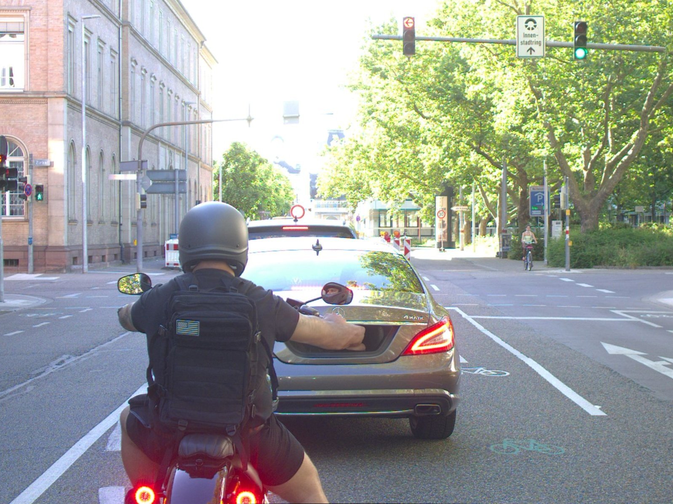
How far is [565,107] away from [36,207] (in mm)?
22101

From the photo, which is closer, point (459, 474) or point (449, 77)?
point (459, 474)

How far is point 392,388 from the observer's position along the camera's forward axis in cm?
909

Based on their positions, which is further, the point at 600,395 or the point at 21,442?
the point at 600,395

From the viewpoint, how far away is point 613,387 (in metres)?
14.1

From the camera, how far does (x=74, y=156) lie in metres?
48.4

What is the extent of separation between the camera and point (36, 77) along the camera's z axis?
48805mm

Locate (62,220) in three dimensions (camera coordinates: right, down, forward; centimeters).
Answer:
(-920, -105, 4841)

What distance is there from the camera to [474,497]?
8.18m

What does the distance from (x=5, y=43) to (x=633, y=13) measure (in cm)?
2125

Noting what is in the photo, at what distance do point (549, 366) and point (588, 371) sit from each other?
571mm

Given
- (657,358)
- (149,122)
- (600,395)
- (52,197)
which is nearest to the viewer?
(600,395)

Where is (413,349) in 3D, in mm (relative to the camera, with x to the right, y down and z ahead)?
(493, 621, 9223)

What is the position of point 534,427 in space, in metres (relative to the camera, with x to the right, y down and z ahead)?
(1.53, 1.34, 11.07)

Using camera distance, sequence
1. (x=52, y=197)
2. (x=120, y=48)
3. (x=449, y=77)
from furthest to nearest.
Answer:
(x=449, y=77), (x=120, y=48), (x=52, y=197)

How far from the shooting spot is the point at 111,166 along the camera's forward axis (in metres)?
55.4

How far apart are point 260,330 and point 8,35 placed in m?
45.8

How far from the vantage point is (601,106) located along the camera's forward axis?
2022 inches

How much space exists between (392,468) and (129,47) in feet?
170

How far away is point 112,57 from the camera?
56.7 metres

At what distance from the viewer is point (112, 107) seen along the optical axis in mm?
55256

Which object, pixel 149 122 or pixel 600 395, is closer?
pixel 600 395

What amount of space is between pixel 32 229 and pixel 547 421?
3895 cm
